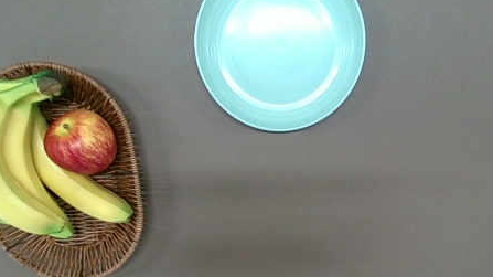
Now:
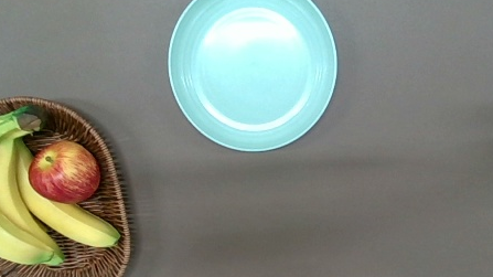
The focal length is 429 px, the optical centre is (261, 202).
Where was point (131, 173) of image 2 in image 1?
[148, 149]
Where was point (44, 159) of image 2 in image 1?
[61, 126]
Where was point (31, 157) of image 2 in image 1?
[46, 125]
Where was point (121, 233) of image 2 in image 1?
[135, 209]
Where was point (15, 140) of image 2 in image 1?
[33, 105]
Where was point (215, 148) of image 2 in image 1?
[235, 127]
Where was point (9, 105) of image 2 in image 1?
[27, 69]
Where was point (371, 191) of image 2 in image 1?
[390, 179]
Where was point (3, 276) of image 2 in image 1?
[9, 248]
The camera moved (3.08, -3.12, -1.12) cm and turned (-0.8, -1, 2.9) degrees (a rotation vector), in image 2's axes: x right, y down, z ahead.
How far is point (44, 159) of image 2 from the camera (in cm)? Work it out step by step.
Match in image 1: (61, 126)
Lens distortion: small
Without the rotation = (61, 126) rotated by (0.8, 1, -2.9) degrees = (66, 130)
Shift in y = 130 - 159 = -29 px
Pixels from centre = 130 - 202 = -72 px
Depth = (focal length * move down - pixels from centre * move ahead) / shift = (429 * (-3.12) - (-72) * (-1.12)) / (-29) = (-1338.48 - 80.64) / (-29) = -1419.12 / (-29) = 48.9 cm
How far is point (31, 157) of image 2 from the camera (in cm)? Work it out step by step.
Match in image 1: (46, 125)
Lens distortion: small
Without the rotation = (46, 125) rotated by (0.8, 1, -2.9) degrees = (51, 130)
Shift in y = 130 - 157 = -27 px
Pixels from centre = 130 - 202 = -72 px
Depth = (focal length * move down - pixels from centre * move ahead) / shift = (429 * (-3.12) - (-72) * (-1.12)) / (-27) = (-1338.48 - 80.64) / (-27) = -1419.12 / (-27) = 52.6 cm
